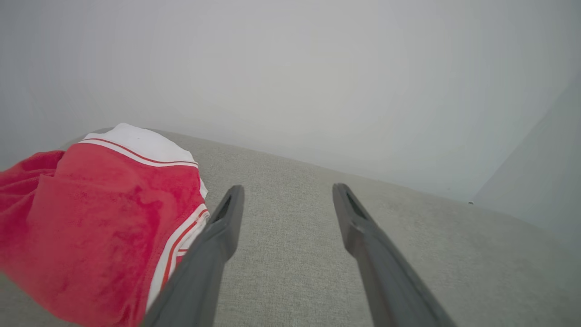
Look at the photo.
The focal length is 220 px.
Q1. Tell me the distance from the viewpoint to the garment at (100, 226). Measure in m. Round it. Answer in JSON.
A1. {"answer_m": 0.17}

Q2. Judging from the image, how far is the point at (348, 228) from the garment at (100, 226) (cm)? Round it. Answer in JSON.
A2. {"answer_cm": 20}

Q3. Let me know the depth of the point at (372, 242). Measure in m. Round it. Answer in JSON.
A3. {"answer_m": 0.07}

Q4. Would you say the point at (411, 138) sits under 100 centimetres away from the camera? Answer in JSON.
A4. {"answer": true}

